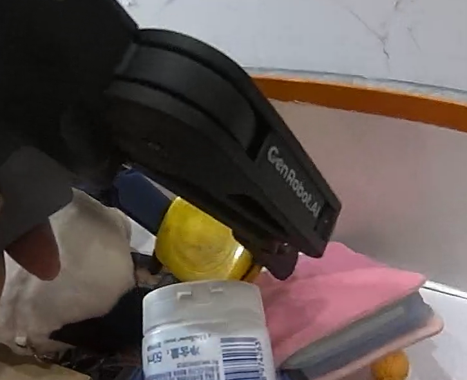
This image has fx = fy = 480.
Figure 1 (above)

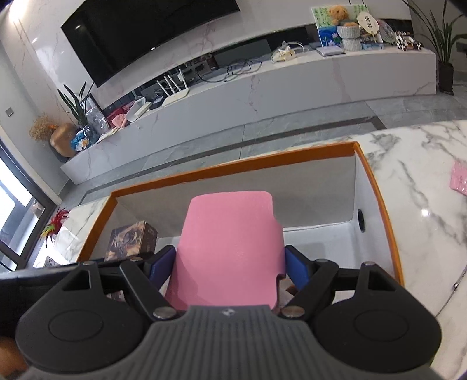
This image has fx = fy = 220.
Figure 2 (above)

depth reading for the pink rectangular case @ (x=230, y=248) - 12.7 centimeters
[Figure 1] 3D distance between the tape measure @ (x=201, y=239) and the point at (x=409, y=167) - 10.0 centimeters
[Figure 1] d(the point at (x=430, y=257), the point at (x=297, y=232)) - 13.6 centimeters
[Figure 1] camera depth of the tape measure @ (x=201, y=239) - 20.9 centimeters
